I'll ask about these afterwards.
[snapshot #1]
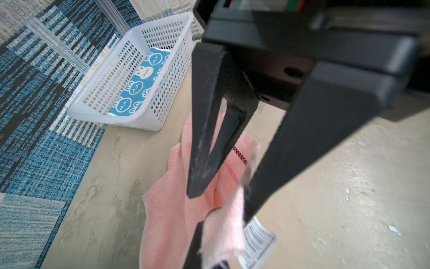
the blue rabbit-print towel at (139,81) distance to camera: 18.3 inches
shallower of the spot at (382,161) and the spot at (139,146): the spot at (382,161)
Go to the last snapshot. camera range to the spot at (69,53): 17.0 inches
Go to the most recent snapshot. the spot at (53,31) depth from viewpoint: 15.7 inches
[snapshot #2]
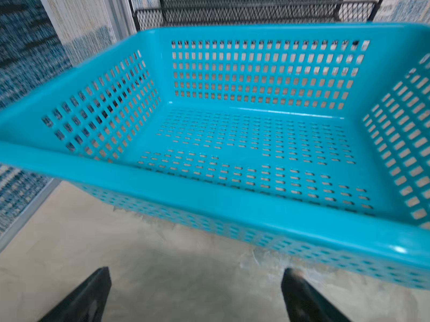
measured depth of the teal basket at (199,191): 2.9 inches
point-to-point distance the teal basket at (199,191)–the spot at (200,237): 4.3 inches
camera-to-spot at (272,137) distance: 9.9 inches
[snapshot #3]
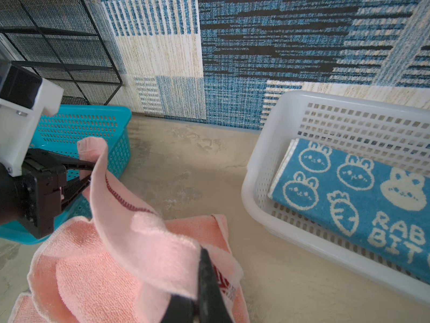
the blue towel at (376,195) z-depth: 12.0 inches
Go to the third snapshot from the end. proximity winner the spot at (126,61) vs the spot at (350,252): the spot at (350,252)
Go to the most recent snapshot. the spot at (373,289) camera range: 10.4 inches
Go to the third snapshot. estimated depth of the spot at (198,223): 12.5 inches
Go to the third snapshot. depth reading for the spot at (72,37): 16.4 inches
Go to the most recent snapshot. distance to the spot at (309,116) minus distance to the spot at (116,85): -3.8 inches
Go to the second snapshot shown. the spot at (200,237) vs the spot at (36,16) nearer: the spot at (200,237)
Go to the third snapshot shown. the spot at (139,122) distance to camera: 19.6 inches
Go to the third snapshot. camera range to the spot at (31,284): 6.5 inches
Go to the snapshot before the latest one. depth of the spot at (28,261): 5.9 inches
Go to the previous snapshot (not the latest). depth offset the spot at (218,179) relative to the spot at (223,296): 2.6 inches
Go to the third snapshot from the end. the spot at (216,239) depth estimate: 2.8 inches
